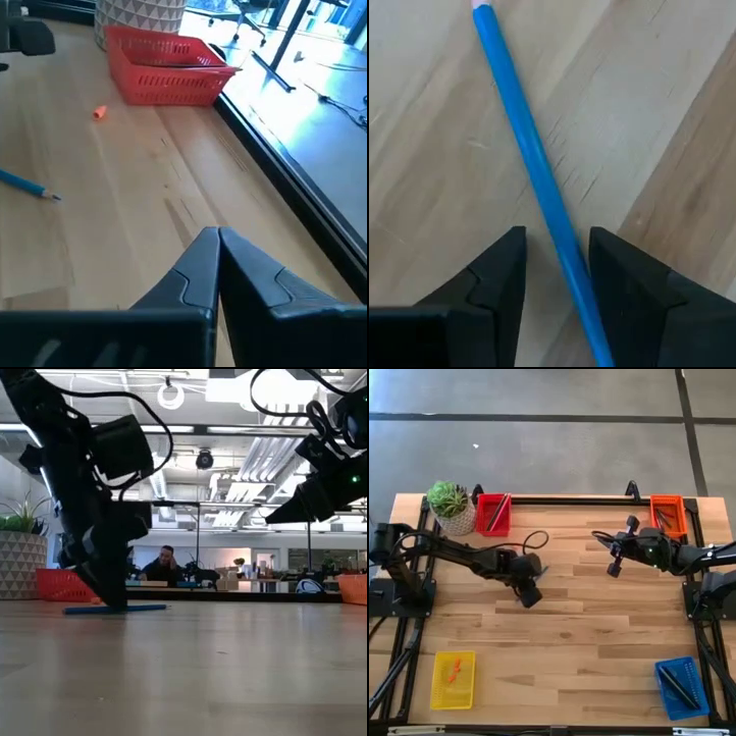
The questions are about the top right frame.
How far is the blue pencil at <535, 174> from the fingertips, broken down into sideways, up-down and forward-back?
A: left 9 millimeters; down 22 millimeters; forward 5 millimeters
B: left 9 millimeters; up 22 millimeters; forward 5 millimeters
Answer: B
